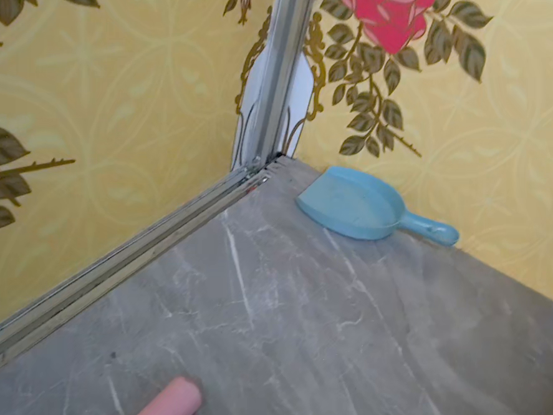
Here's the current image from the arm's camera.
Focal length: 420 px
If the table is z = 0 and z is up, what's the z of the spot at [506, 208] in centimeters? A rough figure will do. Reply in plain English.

Relative to the table, the height of the spot at [506, 208] is 7 centimetres.

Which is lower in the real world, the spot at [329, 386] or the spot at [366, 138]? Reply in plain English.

Of the spot at [329, 386] and the spot at [366, 138], the spot at [329, 386] is lower.

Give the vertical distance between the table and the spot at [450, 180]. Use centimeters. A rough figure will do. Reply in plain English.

The spot at [450, 180] is 7 centimetres above the table.

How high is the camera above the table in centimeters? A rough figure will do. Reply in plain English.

The camera is 28 centimetres above the table.

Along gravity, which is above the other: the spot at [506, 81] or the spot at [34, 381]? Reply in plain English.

The one that's higher is the spot at [506, 81].

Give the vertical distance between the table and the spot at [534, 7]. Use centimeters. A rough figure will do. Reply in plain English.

Measured up from the table, the spot at [534, 7] is at 27 centimetres.

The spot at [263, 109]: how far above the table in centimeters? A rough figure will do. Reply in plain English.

Measured up from the table, the spot at [263, 109] is at 6 centimetres.

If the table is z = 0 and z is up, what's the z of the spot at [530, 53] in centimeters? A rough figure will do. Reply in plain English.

The spot at [530, 53] is 23 centimetres above the table.

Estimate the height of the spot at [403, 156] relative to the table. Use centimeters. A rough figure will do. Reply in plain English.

The spot at [403, 156] is 7 centimetres above the table.

